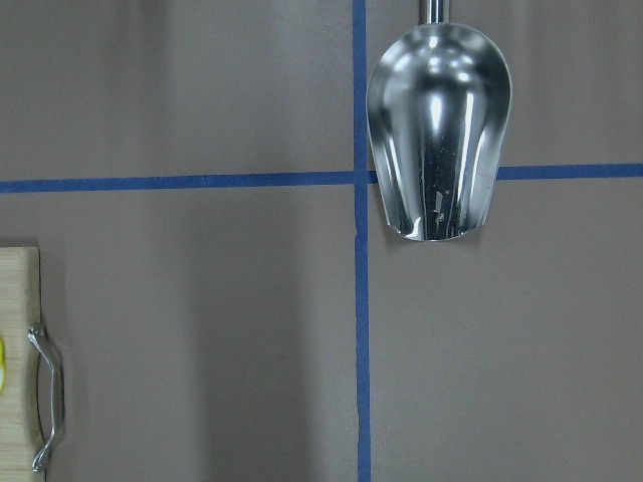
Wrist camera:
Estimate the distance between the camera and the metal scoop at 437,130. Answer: The camera depth at the metal scoop at 437,130 is 0.310m.
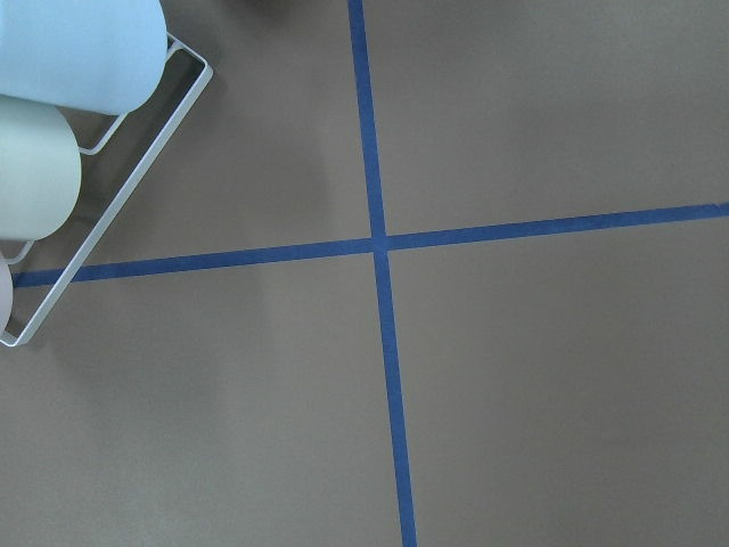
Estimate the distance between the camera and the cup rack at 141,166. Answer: The camera depth at the cup rack at 141,166 is 0.348m.
